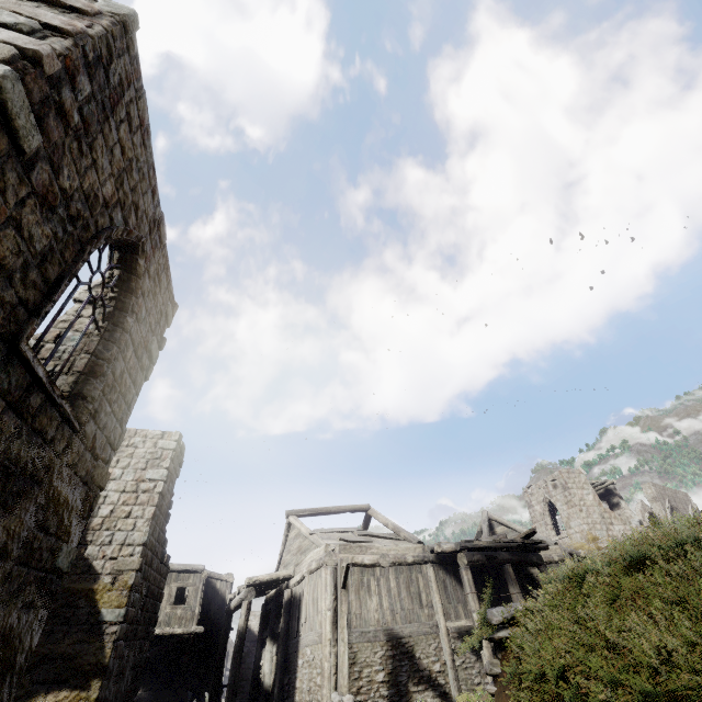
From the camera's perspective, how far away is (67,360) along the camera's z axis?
5.12 m

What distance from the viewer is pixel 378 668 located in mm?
12570

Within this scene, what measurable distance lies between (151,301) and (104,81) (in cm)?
402

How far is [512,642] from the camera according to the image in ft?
13.0

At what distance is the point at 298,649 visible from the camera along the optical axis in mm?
14305

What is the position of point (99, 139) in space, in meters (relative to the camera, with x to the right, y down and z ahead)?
(-3.34, -2.80, 4.65)

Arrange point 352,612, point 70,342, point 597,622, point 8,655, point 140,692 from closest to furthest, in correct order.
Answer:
point 597,622
point 8,655
point 70,342
point 352,612
point 140,692

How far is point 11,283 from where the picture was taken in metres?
3.54

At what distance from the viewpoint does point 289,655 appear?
1519 centimetres

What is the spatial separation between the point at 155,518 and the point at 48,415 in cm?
1012

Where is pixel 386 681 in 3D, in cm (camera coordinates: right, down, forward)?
(126, 1170, 1241)

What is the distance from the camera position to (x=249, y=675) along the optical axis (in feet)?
88.8

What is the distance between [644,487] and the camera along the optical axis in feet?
102

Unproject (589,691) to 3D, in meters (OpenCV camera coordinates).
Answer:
(1.90, 2.71, 2.79)

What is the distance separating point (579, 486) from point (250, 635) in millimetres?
28910

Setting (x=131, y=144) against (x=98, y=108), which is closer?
(x=98, y=108)

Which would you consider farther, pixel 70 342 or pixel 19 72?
pixel 70 342

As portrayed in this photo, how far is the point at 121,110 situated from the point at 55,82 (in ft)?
5.10

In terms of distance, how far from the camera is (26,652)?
4.89m

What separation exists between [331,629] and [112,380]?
467 inches

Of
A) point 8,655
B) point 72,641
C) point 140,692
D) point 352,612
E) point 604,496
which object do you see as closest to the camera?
point 8,655

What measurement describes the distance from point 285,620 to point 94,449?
14.9 metres

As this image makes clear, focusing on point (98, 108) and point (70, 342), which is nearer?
point (98, 108)
